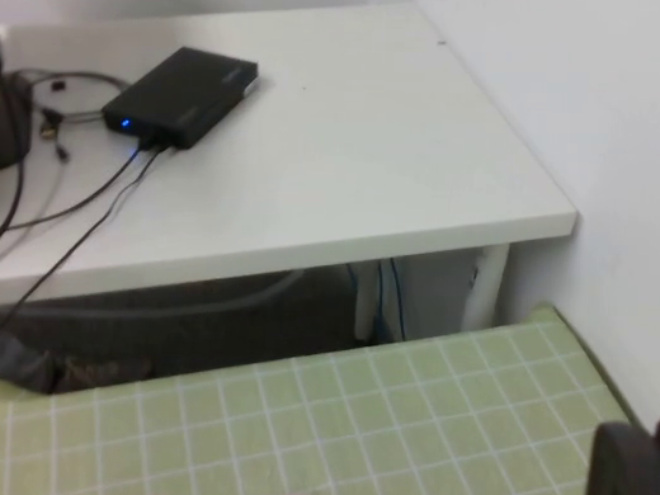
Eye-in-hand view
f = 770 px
From the camera, the spot at (180, 6) is more distant than the spot at (632, 47) by 81 cm.
The distance from the camera to the spot at (19, 29) is 124 cm.
The distance from the camera to the spot at (613, 31) is 74 cm.
The spot at (363, 397) has a depth from the camera of 72 cm.
The direct distance between the spot at (19, 29) and the spot at (180, 6) works out to 37 cm.
The picture puts the spot at (414, 170) at a depth of 92 cm.
